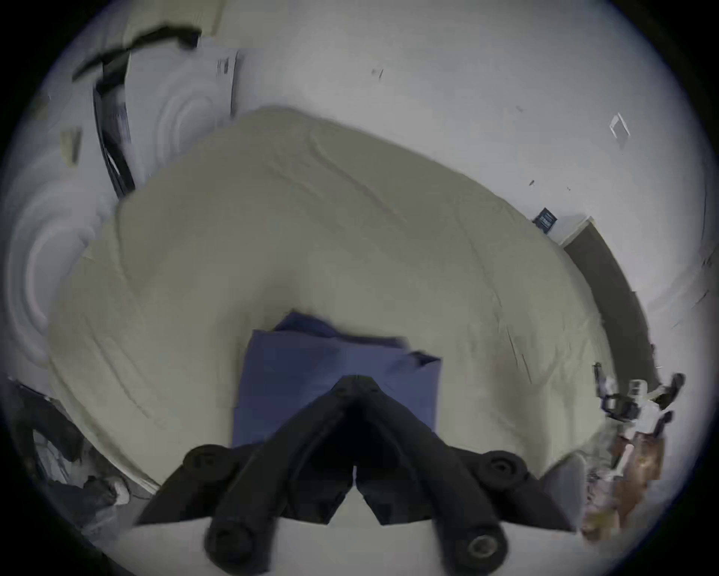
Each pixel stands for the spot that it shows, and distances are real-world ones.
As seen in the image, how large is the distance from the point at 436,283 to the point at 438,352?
0.417 feet

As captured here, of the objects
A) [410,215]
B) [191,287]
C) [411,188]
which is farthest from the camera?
[411,188]

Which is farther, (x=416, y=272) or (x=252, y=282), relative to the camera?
(x=416, y=272)

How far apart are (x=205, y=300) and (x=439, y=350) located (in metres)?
0.336

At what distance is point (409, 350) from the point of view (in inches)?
11.08

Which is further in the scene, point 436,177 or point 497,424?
point 436,177

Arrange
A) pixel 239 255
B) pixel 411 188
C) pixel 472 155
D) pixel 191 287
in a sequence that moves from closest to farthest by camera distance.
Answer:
pixel 191 287 < pixel 239 255 < pixel 411 188 < pixel 472 155

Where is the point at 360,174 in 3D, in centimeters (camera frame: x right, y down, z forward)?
(0.0, -28.6, 48.1)

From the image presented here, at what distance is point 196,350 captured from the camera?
197mm

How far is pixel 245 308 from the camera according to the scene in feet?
0.800

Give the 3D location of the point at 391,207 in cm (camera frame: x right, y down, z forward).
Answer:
(6.8, -17.7, 44.0)

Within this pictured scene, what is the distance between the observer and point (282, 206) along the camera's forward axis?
346mm

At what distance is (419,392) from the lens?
0.244m

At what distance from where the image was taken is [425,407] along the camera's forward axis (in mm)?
236

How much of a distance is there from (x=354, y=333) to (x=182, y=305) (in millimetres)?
236

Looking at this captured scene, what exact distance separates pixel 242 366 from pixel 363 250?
0.818 feet

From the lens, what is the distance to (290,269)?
29.0 cm

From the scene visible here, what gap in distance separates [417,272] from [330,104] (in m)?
0.895

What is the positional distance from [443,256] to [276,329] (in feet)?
1.122

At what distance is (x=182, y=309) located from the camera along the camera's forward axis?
0.693 feet

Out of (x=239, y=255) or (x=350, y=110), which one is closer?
(x=239, y=255)

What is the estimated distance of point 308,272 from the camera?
0.976ft

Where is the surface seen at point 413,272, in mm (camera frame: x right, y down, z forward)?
(93, -29, 361)
